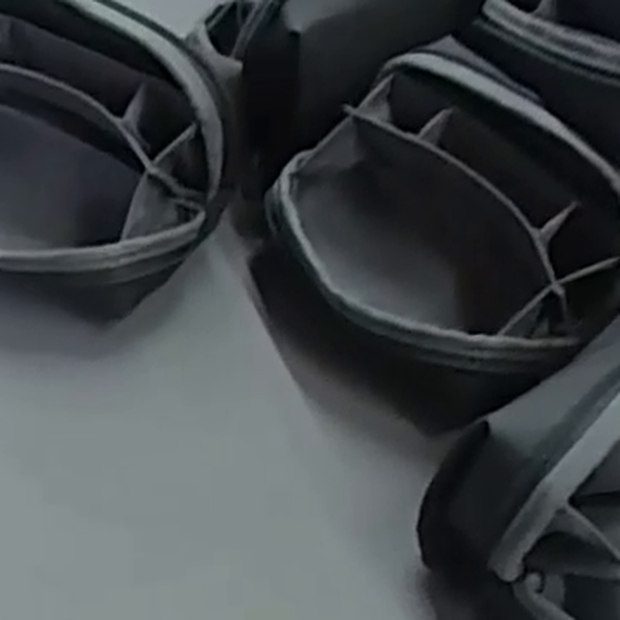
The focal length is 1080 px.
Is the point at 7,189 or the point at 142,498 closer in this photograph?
the point at 142,498

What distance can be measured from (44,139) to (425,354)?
23.7cm

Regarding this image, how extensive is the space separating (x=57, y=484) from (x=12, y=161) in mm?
195

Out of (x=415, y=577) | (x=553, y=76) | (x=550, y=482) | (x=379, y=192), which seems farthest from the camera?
(x=379, y=192)

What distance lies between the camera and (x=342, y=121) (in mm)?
557

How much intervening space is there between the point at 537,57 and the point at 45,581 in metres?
0.333

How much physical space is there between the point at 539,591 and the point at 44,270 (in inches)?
10.65

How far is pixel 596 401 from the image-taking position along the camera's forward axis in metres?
0.403

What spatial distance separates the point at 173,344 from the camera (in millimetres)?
546

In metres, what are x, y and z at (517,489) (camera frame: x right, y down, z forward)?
(0.076, 0.067, 0.399)

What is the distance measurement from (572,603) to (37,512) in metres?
0.233

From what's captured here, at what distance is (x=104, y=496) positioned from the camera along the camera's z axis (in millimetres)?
479

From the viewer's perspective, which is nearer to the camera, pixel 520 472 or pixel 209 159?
pixel 520 472

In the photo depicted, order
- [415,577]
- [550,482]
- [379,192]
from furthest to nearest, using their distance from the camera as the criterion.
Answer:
[379,192] > [415,577] > [550,482]

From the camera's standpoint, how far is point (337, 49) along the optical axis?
580 millimetres

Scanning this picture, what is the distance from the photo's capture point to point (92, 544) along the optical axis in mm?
464

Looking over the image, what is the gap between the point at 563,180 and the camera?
527 mm

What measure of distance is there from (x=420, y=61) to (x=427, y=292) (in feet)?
0.398

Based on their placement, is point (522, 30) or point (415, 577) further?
point (522, 30)

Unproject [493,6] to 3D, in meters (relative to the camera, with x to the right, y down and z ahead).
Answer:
(0.096, -0.160, 0.595)

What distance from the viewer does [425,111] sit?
22.11 inches

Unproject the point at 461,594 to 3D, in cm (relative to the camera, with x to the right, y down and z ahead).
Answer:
(6.5, 12.3, 46.1)

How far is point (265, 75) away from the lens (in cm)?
57.1
